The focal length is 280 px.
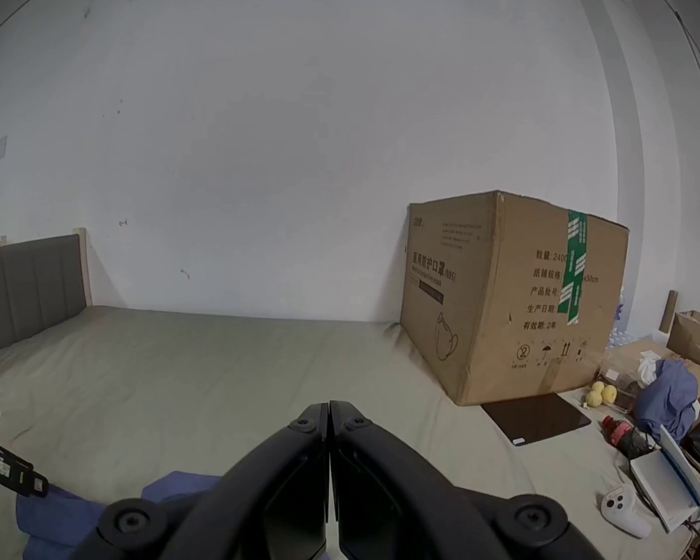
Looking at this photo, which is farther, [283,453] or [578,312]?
[578,312]

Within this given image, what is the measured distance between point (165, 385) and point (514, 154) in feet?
5.118

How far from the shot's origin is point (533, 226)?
0.528 meters

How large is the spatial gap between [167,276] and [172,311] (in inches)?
6.16

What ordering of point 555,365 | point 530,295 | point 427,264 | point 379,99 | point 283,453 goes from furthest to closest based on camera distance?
1. point 379,99
2. point 427,264
3. point 555,365
4. point 530,295
5. point 283,453

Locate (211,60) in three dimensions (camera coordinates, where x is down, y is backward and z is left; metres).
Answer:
(-0.958, -0.882, 0.583)

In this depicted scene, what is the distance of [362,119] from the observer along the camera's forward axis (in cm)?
101.1

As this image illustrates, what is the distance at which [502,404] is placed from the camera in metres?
0.603

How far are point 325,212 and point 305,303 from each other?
14.69 inches

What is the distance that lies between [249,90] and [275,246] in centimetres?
67.2

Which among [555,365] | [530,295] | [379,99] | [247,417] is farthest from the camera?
[379,99]

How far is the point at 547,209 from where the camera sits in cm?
52.5

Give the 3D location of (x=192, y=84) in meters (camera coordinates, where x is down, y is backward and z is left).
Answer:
(-0.848, -0.898, 0.665)

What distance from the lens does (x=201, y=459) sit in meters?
0.373

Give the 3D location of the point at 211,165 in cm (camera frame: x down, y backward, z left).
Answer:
(-46.5, -99.0, 55.5)

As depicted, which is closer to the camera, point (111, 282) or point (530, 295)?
point (530, 295)

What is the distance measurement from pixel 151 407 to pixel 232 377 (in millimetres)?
225

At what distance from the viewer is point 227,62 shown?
0.895 metres

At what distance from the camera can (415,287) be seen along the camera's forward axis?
101.1 cm

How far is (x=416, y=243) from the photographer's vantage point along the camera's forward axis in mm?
1026

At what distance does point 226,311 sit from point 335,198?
651mm

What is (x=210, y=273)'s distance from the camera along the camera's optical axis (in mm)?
1076

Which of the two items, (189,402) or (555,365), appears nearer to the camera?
(189,402)
